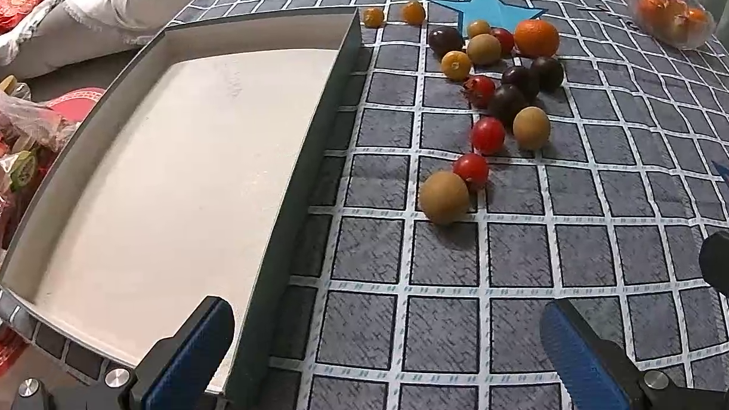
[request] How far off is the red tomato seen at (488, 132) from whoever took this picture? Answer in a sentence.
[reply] That's 21.1cm.
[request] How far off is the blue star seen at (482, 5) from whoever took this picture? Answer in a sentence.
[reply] That's 34.4cm.
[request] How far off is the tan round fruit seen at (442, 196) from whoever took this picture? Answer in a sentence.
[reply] That's 18.2cm.
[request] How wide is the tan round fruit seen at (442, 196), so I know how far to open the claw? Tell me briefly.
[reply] Just about 2.6cm.
